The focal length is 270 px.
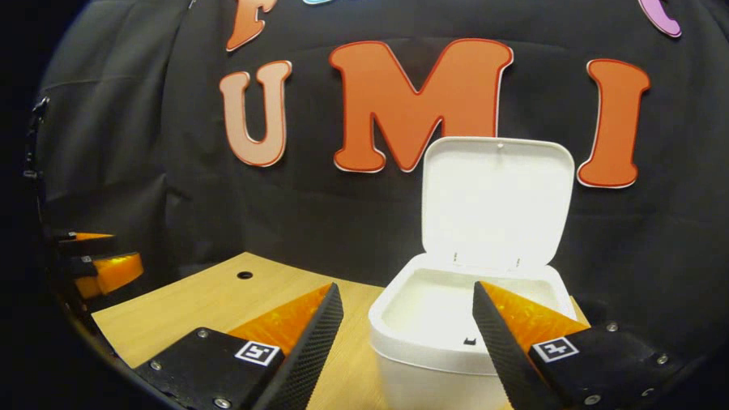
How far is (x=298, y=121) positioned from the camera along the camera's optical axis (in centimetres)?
56.5

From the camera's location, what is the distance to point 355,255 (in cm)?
66.7

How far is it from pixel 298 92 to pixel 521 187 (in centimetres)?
50.7

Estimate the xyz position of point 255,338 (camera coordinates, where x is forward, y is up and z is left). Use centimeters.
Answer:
(9.4, -6.8, 5.0)

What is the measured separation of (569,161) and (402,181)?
337mm

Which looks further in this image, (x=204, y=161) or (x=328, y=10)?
(x=204, y=161)

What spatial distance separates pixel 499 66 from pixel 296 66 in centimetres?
43.6

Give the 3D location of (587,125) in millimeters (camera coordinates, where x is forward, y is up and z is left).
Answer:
(328, 158, -410)

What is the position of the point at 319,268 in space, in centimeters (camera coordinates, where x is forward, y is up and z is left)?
(74.8, -21.5, 13.7)

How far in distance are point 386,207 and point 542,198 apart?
0.348 metres

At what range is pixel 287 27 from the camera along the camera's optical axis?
0.474 metres

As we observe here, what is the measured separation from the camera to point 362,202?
590mm

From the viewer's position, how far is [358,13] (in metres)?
0.407

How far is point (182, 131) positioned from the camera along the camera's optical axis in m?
0.639

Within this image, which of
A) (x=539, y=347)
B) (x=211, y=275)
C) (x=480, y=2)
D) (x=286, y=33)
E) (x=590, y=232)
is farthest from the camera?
(x=211, y=275)

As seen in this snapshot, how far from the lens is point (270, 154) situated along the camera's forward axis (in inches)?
25.12

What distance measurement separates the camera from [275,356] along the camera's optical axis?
0.258 ft

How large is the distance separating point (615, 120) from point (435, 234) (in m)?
0.436

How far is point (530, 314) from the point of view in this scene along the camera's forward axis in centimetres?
9.9

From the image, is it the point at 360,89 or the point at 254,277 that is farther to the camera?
the point at 254,277

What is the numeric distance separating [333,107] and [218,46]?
53.8cm

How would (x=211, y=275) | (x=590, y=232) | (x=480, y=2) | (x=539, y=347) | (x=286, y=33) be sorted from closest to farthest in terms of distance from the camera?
(x=539, y=347)
(x=480, y=2)
(x=590, y=232)
(x=286, y=33)
(x=211, y=275)

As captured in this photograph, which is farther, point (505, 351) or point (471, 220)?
point (471, 220)
